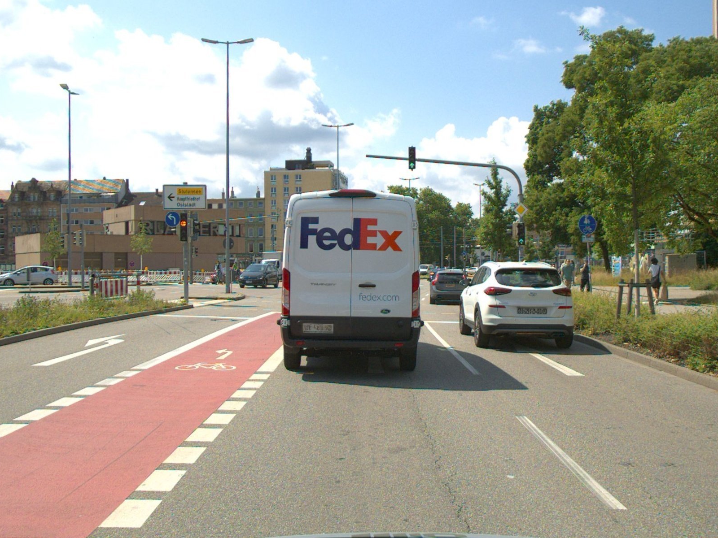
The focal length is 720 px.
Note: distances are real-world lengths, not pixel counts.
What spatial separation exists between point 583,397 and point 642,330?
5.02 m

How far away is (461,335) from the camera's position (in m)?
16.5

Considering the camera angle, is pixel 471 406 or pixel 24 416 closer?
pixel 24 416

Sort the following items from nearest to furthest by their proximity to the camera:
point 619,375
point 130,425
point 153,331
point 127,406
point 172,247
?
1. point 130,425
2. point 127,406
3. point 619,375
4. point 153,331
5. point 172,247

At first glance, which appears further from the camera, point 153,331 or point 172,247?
point 172,247

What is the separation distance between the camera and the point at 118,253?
74.0m

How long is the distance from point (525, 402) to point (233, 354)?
5729mm

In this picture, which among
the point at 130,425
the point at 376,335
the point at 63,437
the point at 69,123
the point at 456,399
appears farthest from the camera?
the point at 69,123

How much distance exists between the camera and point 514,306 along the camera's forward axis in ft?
43.8

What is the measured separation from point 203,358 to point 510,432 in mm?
6432

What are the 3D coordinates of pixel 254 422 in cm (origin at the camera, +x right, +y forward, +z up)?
(-105, 731, -147)

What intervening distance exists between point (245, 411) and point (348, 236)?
120 inches

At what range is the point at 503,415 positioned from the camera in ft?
25.0

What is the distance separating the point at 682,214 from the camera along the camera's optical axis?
105 feet

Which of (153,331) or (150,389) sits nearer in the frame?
(150,389)

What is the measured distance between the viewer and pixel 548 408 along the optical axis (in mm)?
8017

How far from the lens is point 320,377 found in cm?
1009

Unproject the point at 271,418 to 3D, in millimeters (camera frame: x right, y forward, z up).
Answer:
(-888, 7347, -1437)

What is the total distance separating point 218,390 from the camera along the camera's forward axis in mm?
9004

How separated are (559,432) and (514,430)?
1.36 ft

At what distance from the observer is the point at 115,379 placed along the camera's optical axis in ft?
31.7

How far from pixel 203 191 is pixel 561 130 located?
1576 inches

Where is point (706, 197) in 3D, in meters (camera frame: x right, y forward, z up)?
(12.37, 25.63, 2.45)
